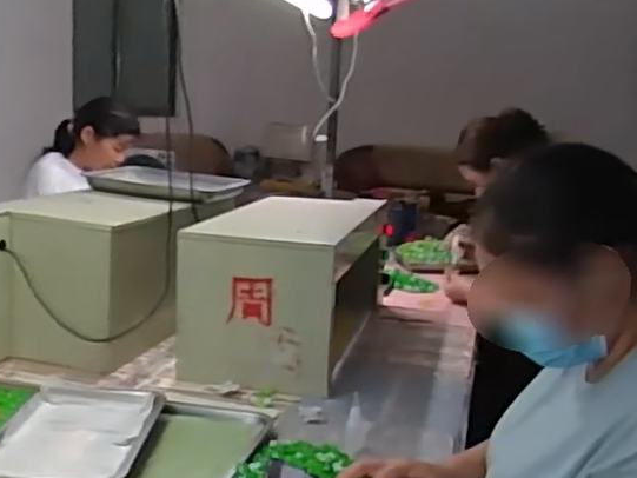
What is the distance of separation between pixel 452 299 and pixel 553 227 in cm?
98.7

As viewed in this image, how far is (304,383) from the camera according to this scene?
126.4cm

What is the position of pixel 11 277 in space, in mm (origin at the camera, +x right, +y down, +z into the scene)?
(-554, 69, 1372)

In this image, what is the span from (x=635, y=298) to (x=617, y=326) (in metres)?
0.046

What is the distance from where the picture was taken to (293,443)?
1072mm

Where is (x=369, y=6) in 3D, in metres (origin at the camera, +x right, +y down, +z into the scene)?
(0.137, -0.630, 2.030)

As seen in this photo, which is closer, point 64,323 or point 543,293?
point 543,293

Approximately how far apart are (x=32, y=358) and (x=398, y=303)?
0.800m

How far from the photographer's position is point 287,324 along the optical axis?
1.263 meters

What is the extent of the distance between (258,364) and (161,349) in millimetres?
294

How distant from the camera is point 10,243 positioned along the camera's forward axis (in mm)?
1355

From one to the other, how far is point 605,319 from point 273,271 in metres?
0.620

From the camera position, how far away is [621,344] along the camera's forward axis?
73.2 centimetres

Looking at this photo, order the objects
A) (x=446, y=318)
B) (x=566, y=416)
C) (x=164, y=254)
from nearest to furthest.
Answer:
(x=566, y=416) → (x=164, y=254) → (x=446, y=318)

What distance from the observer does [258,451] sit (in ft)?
3.429

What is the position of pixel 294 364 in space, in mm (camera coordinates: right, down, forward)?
(-39, 211, 1266)

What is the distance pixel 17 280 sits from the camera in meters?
1.374

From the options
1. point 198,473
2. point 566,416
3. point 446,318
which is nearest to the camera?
point 566,416

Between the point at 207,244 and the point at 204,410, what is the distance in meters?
0.278

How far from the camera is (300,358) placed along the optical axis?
1.263m

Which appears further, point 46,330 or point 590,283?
point 46,330

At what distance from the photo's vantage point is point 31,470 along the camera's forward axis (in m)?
0.974

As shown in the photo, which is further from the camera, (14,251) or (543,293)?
(14,251)
